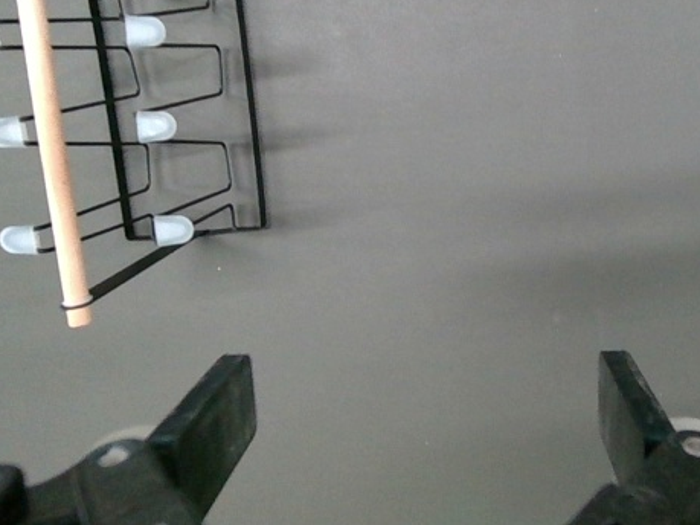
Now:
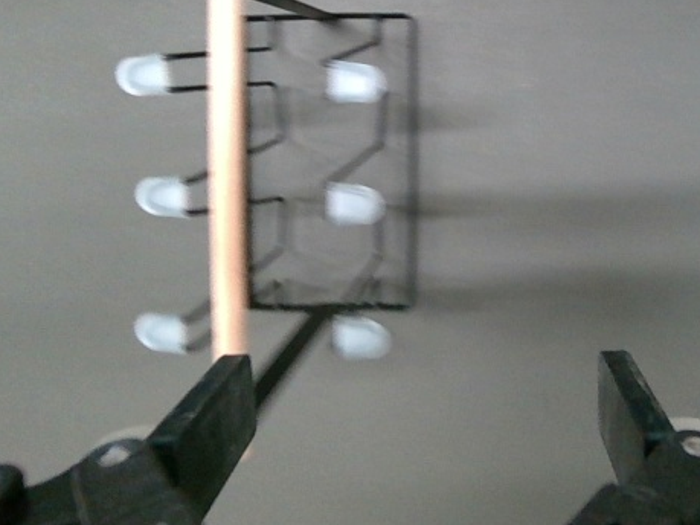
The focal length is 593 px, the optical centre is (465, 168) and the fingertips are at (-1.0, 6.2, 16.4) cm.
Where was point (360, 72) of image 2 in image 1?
[149, 23]
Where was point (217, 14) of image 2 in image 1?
out of view
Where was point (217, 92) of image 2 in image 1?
[28, 51]
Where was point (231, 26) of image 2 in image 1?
out of view
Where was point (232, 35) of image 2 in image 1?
[33, 4]
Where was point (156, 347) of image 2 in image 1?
[13, 250]
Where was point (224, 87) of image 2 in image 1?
[34, 47]
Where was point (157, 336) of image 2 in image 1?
[14, 241]
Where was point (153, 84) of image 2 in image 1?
out of view
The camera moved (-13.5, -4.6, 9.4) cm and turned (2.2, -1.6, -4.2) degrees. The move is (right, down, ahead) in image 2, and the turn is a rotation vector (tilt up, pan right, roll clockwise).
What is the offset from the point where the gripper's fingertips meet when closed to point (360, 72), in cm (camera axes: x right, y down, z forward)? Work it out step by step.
Match in image 1: (149, 23)
Lens distortion: small
With the camera's turn undone = (149, 23) rotated by (-2.2, 1.6, 4.2) degrees = (183, 27)
Parallax in x = 183 − 360 = -177 px
Pixels from centre = 183 − 465 = -282 px
Depth = (focal length × move right − pixels from centre × move ahead) ÷ parallax = (593 × (-13.5) − (-282) × 9.4) ÷ (-177) = (-8005.5 − (-2650.8)) ÷ (-177) = -5354.7 ÷ (-177) = 30.3 cm
Right of the camera = (x − centre x) × depth ÷ focal length = (360 − 465) × 30.3 ÷ 593 = -5.4 cm
Down from the camera = (y − centre y) × depth ÷ focal length = (72 − 168) × 30.3 ÷ 593 = -4.9 cm
Offset = (right, down, depth) − fingertips = (-5.4, -4.9, 30.3) − (-1.0, 6.2, 16.4) = (-4.4, -11.1, 13.9) cm
Between the fingers? no
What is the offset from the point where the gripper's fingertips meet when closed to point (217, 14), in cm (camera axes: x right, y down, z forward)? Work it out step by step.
Match in image 1: out of view, so can't triangulate
Estimated depth ≈ 27.2 cm
Right of the camera = (x − centre x) × depth ÷ focal length = (217 − 465) × 27.2 ÷ 593 = -11.4 cm
Down from the camera = (y − centre y) × depth ÷ focal length = (14 − 168) × 27.2 ÷ 593 = -7.1 cm
Offset = (right, down, depth) − fingertips = (-11.4, -7.1, 27.2) − (-1.0, 6.2, 16.4) = (-10.4, -13.3, 10.8) cm
Between the fingers? no
